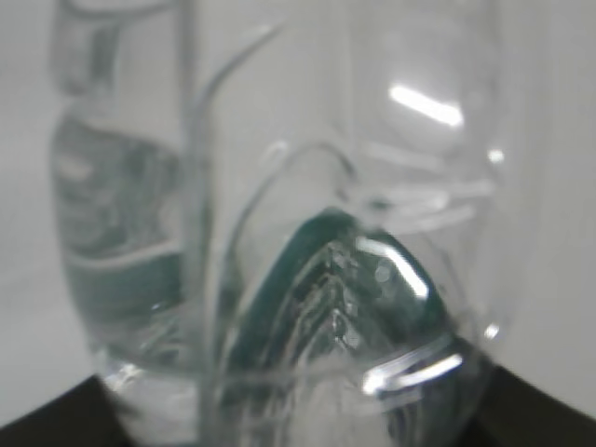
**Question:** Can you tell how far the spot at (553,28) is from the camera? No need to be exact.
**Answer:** 13 inches.

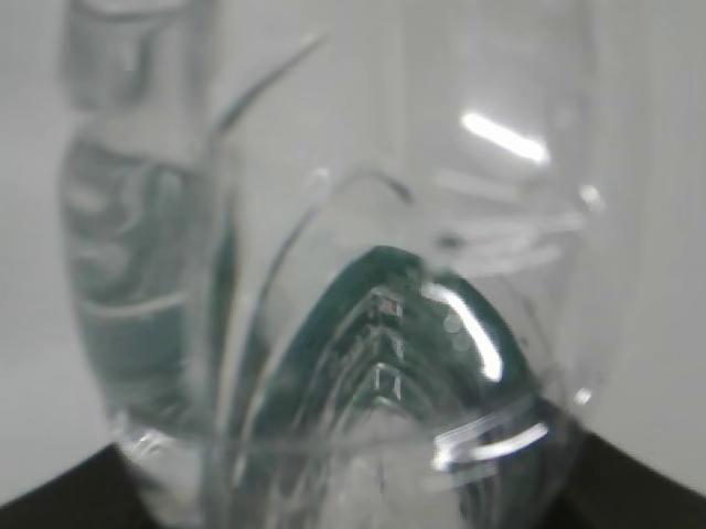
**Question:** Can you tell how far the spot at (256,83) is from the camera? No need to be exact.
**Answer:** 13 inches.

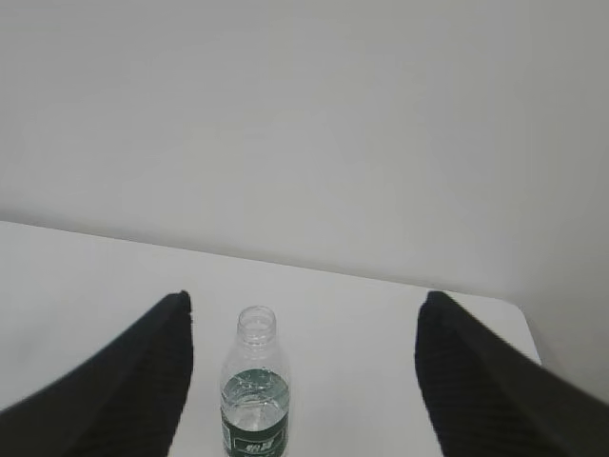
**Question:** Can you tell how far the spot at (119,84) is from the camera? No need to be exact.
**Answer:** 22 inches.

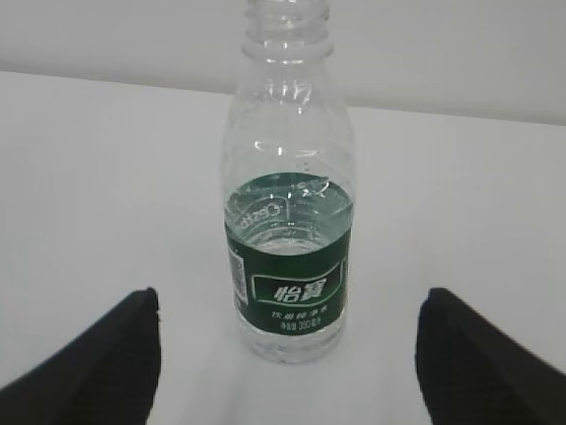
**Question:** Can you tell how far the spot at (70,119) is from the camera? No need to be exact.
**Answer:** 18 inches.

